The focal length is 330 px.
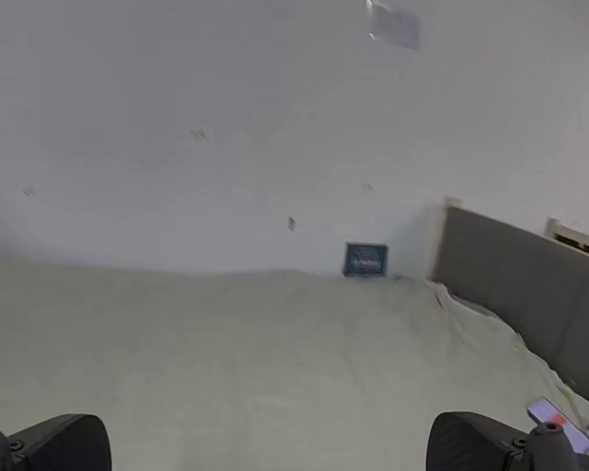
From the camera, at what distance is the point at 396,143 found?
3.875ft

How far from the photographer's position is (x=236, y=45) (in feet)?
3.213

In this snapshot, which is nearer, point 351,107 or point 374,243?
point 351,107

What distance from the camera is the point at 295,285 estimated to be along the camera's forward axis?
1058 mm

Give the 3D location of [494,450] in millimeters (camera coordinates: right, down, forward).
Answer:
(49, 49, 57)

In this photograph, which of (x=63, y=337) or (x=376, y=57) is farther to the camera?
(x=376, y=57)

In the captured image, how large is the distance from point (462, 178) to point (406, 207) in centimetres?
30.9

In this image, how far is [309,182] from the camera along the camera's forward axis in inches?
45.33

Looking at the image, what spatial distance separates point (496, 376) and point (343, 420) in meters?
0.393

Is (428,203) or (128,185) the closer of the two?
(128,185)

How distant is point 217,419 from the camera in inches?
17.99

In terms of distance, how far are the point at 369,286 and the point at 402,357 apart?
1.451 feet

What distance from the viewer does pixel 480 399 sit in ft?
1.765

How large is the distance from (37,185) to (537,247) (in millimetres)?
1613

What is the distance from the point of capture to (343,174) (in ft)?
3.838

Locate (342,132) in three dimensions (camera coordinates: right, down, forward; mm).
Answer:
(173, -370, 1131)

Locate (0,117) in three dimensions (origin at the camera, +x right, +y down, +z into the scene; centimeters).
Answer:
(-107.1, -47.0, 83.3)

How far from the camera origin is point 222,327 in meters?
0.740

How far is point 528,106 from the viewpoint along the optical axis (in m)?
1.265

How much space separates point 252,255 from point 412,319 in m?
0.596

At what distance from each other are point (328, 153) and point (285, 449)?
95.2 centimetres
